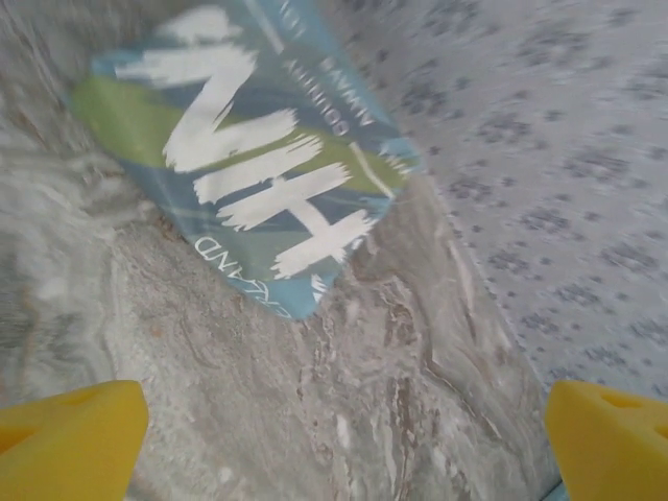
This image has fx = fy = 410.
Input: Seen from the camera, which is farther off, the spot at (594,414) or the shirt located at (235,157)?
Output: the shirt located at (235,157)
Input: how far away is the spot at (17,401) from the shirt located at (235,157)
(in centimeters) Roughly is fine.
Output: 19 cm
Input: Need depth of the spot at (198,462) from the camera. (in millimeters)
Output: 289 mm
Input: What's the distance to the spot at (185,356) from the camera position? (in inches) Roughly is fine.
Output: 11 in
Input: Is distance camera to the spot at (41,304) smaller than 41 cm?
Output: yep
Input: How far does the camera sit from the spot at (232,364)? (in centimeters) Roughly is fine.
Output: 31 cm
